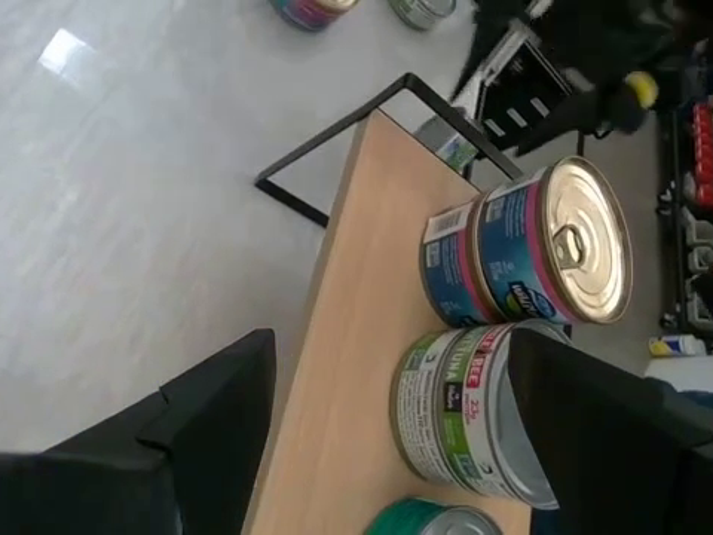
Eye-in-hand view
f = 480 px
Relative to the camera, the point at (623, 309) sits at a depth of 24.7 centimeters.
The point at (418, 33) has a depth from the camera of 57.6 centimeters.
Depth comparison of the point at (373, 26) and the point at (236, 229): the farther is the point at (373, 26).
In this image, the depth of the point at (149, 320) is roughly 32.3 centimeters.
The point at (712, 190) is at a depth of 310.1 centimeters.
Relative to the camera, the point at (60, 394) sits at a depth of 28.3 centimeters.
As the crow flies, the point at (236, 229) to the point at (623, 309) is 26.9 centimeters.
